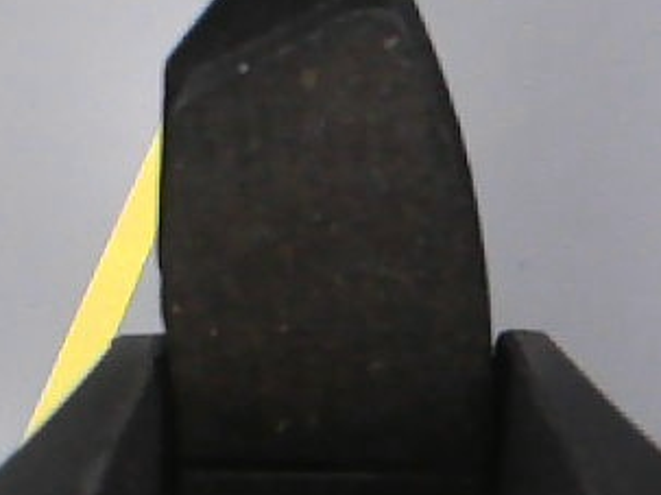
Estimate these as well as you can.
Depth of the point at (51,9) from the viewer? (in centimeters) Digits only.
166
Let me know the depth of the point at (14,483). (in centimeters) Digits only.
9
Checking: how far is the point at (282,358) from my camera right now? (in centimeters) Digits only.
11
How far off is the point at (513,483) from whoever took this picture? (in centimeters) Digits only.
11
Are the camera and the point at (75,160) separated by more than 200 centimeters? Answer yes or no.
No
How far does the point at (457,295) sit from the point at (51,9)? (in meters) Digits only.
1.66
